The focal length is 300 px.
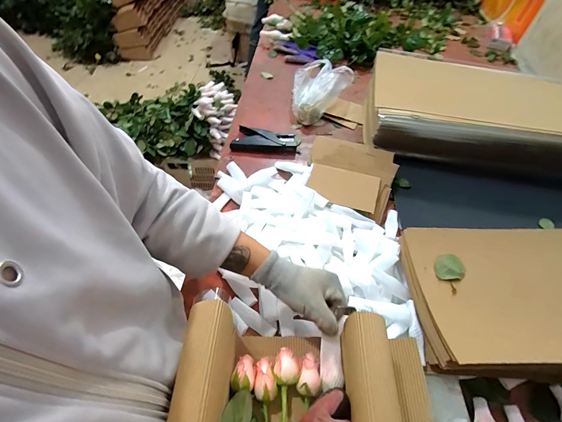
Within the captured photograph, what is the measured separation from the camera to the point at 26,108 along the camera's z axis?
196 mm

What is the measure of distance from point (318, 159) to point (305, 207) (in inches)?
5.05

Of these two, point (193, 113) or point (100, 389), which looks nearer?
point (100, 389)

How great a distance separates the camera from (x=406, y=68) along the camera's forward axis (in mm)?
825

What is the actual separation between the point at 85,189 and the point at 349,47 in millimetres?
1031

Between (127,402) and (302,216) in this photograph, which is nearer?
(127,402)

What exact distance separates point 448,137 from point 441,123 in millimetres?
40

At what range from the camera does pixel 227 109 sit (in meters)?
1.374

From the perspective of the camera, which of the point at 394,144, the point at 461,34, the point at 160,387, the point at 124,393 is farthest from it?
the point at 461,34

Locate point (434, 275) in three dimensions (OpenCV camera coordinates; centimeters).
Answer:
(23.6, 10.0, 46.4)

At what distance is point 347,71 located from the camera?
844 millimetres

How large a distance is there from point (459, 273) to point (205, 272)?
1.245 feet

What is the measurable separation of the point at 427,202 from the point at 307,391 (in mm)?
471

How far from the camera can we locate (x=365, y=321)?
0.317 meters

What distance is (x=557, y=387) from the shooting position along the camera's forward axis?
0.433 metres

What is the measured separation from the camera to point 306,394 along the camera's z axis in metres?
0.356

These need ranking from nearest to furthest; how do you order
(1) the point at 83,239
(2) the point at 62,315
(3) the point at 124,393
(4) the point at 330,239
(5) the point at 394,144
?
(2) the point at 62,315 < (1) the point at 83,239 < (3) the point at 124,393 < (4) the point at 330,239 < (5) the point at 394,144

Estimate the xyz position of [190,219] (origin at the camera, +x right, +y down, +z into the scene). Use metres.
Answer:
(-0.112, 0.010, 0.375)

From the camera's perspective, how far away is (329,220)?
553 millimetres

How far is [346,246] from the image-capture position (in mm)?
548

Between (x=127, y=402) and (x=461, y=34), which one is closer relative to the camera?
(x=127, y=402)

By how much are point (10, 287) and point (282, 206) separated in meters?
0.466

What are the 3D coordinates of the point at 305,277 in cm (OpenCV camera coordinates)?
(3.2, 8.7, 39.4)
